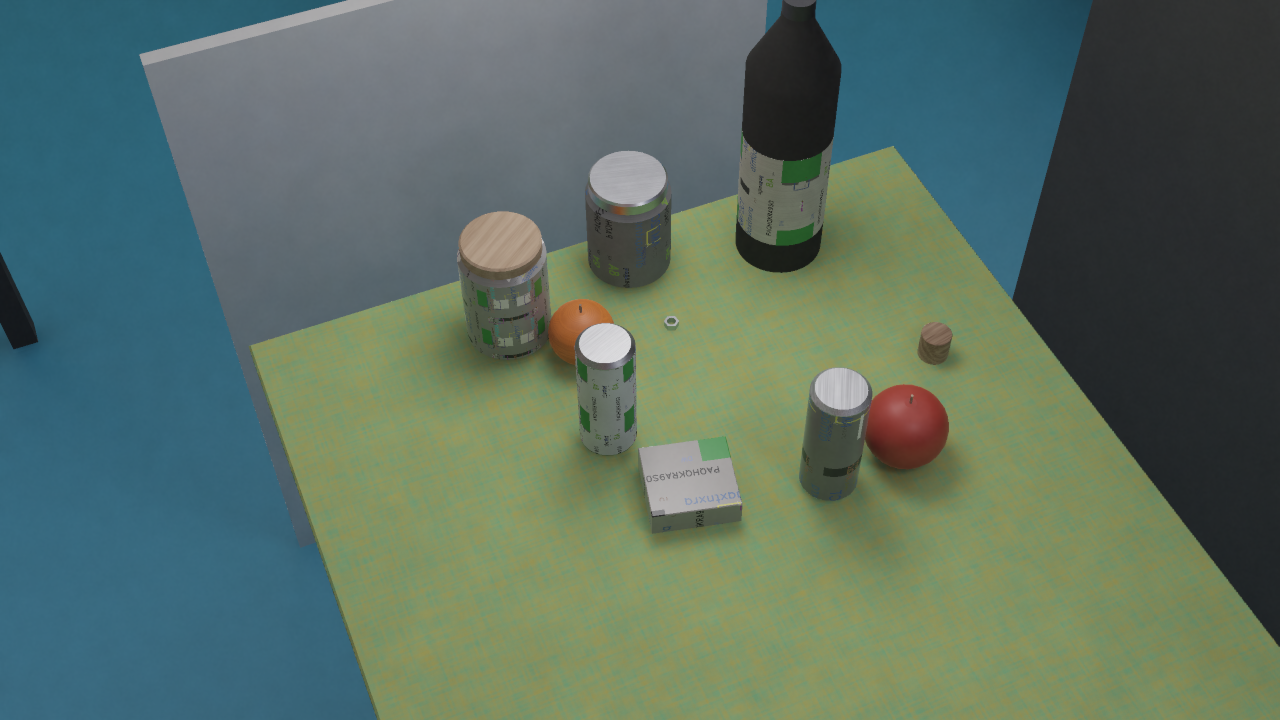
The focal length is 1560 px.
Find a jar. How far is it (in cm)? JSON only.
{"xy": [628, 219], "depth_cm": 148.9}
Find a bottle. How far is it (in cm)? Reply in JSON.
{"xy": [786, 141], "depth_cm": 144.2}
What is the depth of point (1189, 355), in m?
1.710
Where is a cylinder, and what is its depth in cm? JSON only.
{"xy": [934, 343], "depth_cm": 148.1}
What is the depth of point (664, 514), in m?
1.363
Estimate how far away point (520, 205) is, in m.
2.016
